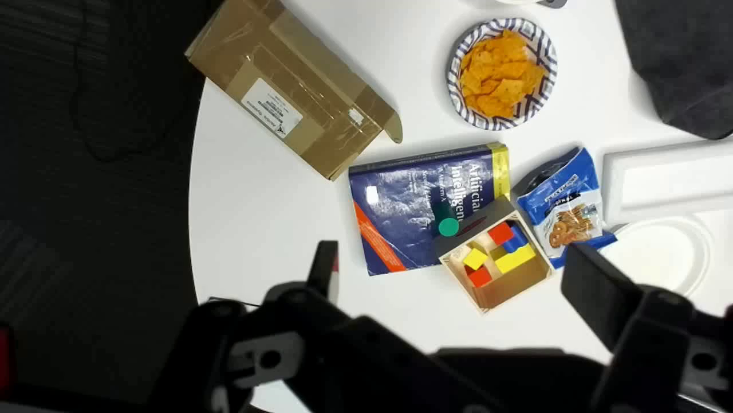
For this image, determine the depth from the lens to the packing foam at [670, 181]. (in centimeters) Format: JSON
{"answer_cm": 67.8}
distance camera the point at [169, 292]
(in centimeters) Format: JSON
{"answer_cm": 176.3}
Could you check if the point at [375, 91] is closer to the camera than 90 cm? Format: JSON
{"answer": true}
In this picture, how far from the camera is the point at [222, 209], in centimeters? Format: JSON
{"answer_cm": 71.0}
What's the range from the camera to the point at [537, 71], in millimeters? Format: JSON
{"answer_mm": 596}
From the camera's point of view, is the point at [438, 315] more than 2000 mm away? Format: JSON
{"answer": false}
